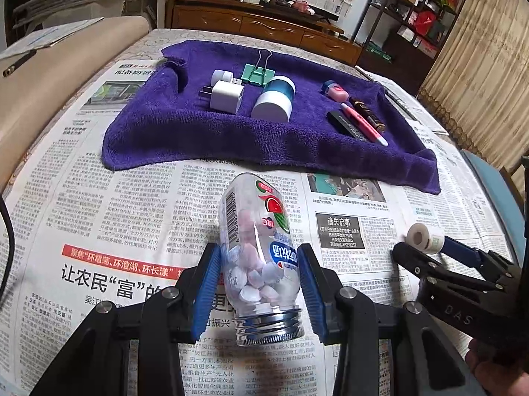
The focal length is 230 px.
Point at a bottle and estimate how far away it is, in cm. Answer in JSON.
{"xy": [261, 272], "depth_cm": 9.8}
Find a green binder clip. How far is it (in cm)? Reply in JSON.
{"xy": [257, 76], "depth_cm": 27.7}
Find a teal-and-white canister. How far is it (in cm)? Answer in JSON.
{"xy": [273, 104], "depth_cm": 19.3}
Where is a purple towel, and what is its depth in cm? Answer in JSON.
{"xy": [165, 123], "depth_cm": 15.7}
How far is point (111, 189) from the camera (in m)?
0.144
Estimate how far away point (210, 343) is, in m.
0.103
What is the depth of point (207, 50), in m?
0.283
